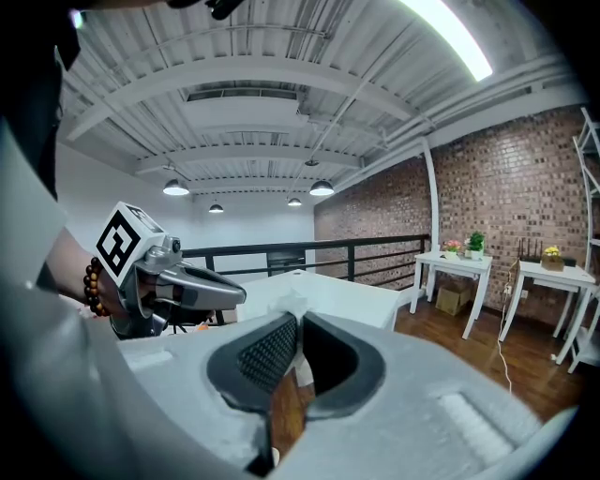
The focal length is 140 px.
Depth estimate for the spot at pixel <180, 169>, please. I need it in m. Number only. 3.06
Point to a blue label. Not visible.
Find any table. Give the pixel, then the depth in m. <328, 289>, 0.77 m
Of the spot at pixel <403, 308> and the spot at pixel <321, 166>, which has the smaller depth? spot at pixel <403, 308>
